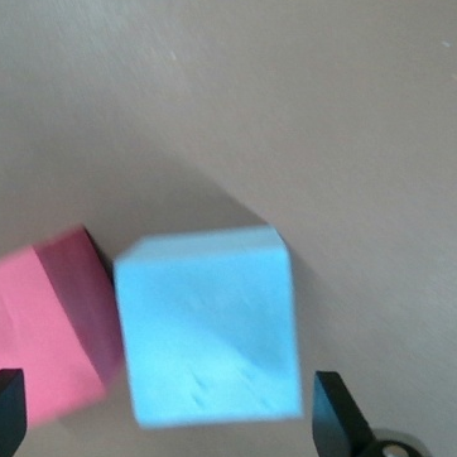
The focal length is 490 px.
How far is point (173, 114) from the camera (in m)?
0.22
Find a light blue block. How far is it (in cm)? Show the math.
Location: (205, 299)
Opposite edges: (124, 336), (293, 320)
Size in pixels = sqrt((293 - 124)^2 + (336 - 320)^2) = 170 px
Physical size ≈ 6.0 cm
Distance from the camera = focal length * physical size / size in pixels = 490 * 6.0 / 170 = 17.3 cm
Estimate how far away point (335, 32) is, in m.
0.21
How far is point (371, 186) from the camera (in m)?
0.22
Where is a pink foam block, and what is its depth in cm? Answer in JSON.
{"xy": [37, 312], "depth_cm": 17.4}
